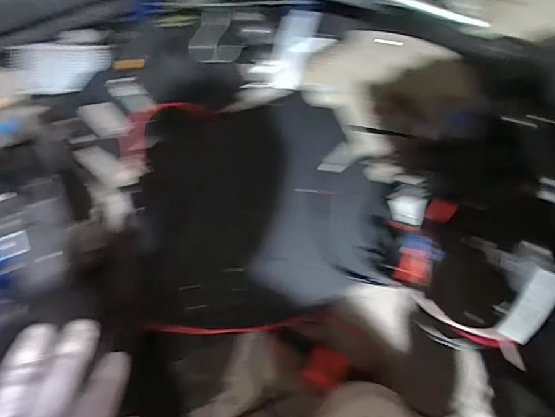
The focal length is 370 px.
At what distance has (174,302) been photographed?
51.2 centimetres

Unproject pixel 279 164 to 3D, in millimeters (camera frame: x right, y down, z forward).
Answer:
(3, -66, 547)

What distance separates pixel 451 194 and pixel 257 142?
0.28m

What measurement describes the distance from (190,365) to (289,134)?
0.36 metres

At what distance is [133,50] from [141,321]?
0.46 metres

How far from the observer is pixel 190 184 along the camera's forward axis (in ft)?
1.78

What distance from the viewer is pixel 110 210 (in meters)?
0.60

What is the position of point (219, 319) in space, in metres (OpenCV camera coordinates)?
(-0.083, 0.158, 0.525)

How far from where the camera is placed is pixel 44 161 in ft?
1.62

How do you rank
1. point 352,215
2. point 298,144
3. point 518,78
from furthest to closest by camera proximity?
point 298,144 > point 352,215 > point 518,78

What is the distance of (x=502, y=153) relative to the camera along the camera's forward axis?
386 millimetres

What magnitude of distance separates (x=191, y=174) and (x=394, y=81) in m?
0.37

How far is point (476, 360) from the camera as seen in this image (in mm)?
541

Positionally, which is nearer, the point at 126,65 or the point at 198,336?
the point at 198,336

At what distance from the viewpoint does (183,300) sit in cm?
51.5

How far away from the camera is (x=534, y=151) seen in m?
0.34

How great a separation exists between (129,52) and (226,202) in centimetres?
33.9

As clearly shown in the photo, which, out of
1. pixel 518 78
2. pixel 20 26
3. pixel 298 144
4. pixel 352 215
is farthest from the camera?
pixel 20 26

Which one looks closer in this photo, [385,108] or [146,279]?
[146,279]

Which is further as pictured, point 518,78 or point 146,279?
point 146,279

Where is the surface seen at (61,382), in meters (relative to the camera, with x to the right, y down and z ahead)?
(-0.132, 0.106, 0.224)

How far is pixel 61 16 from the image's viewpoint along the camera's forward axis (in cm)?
60.5

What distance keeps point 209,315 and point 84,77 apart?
426 millimetres
